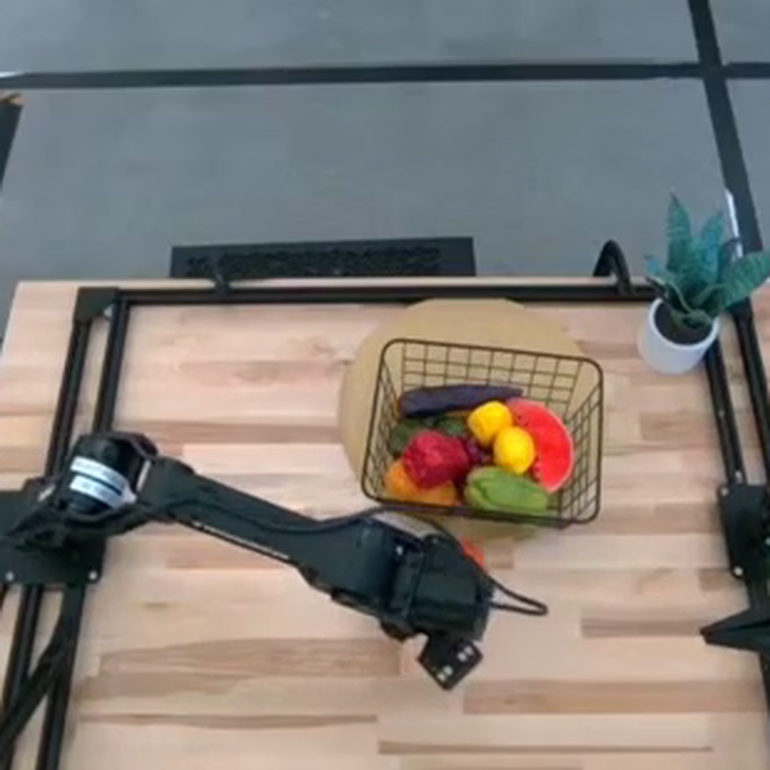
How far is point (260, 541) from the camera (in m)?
0.68
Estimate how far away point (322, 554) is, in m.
0.70
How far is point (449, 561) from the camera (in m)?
0.85
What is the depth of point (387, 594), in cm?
75.7
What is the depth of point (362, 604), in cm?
70.2
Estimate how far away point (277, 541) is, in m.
0.69
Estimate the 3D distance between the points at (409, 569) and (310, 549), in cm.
10.1
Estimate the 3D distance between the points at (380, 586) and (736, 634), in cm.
29.6
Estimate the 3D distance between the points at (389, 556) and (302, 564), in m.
0.08
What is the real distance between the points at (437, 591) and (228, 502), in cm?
20.8
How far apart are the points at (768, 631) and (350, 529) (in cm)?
34.4
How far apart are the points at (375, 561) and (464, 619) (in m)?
0.10
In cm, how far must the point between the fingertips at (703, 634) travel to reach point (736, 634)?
2.4
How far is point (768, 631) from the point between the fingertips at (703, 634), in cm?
4.5
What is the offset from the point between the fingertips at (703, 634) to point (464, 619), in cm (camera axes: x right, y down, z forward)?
-16.0, 3.1, 15.7
